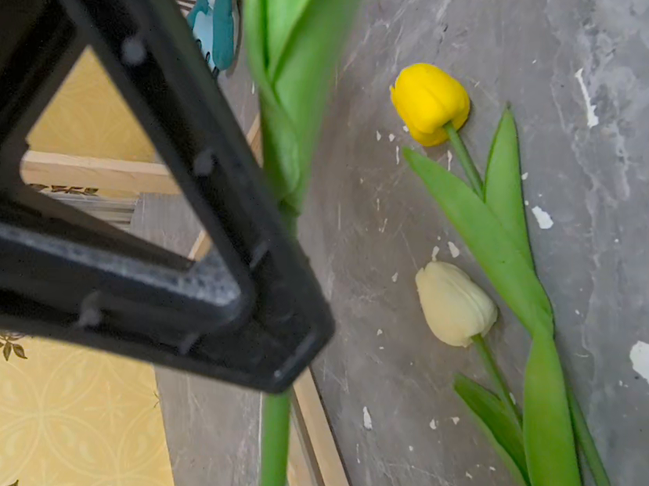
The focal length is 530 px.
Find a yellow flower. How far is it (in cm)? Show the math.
Location: (431, 102)
Opposite edges: (406, 68), (448, 126)
Apparent span = sqrt((448 - 406)^2 + (126 - 68)^2) = 72 px
True span ≈ 3.8 cm
Distance from the camera = focal length * true span / apparent span = 530 * 3.8 / 72 = 28.0 cm
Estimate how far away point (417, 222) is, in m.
0.32
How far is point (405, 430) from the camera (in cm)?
32.8
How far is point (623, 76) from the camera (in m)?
0.22
